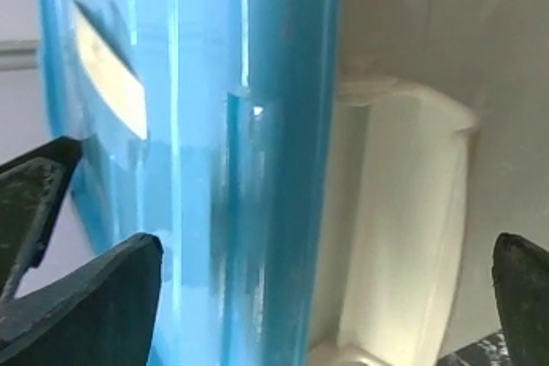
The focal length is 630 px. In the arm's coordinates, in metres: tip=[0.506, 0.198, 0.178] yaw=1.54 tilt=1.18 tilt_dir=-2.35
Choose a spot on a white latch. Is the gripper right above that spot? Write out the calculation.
White latch: pixel (397, 228)
Spot straight below the gripper: (329, 251)
Gap right in the picture ~ 0.005 m
Gap up in the picture ~ 0.005 m
Picture right, in the arm's axes = (cos(yaw), sin(yaw)) = (cos(1.54), sin(1.54)) = (0.031, 1.000)
Picture up, in the arm's axes = (-sin(yaw), cos(yaw)) = (-1.000, 0.031)
Move = gap right * picture right + gap up * picture up = 0.005 * (0.031, 1.000) + 0.005 * (-1.000, 0.031) = (-0.005, 0.005) m
New position = tip + move = (0.506, 0.198) + (-0.005, 0.005) = (0.501, 0.203) m
Length of the move = sqrt((-0.005)**2 + 0.005**2) = 0.007 m
Lined up (within 0.02 m)? 0.007 < 0.02, so yes
